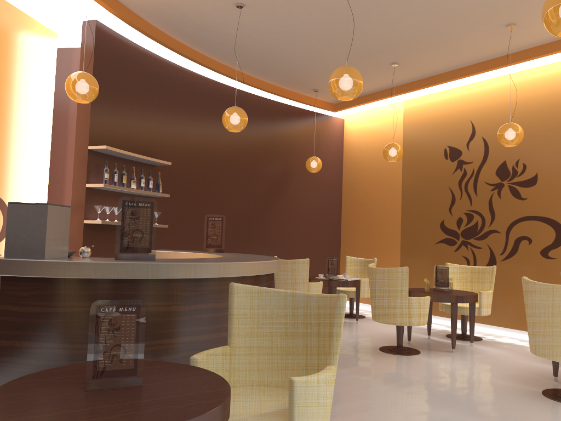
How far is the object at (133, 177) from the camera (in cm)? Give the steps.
Opposite edges: (133, 166), (133, 188)
Physical span ~ 28.8 cm
Apparent span = 188 - 166 = 22 px
Focal length ~ 490 px
Depth = focal length * physical span / apparent span = 490 * 28.8 / 22 = 641.5 cm
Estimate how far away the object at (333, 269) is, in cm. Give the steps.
Opposite edges: (333, 257), (332, 276)
Physical span ~ 30.4 cm
Apparent span = sqrt((333 - 332)**2 + (276 - 257)**2) = 19 px
Depth = focal length * physical span / apparent span = 490 * 30.4 / 19 = 784.0 cm
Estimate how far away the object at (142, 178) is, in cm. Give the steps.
Opposite edges: (142, 169), (142, 190)
Physical span ~ 28.0 cm
Apparent span = 190 - 169 = 21 px
Depth = focal length * physical span / apparent span = 490 * 28.0 / 21 = 653.3 cm
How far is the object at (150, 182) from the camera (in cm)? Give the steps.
Opposite edges: (150, 171), (149, 191)
Physical span ~ 27.9 cm
Apparent span = sqrt((150 - 149)**2 + (191 - 171)**2) = 20 px
Depth = focal length * physical span / apparent span = 490 * 27.9 / 20 = 683.5 cm
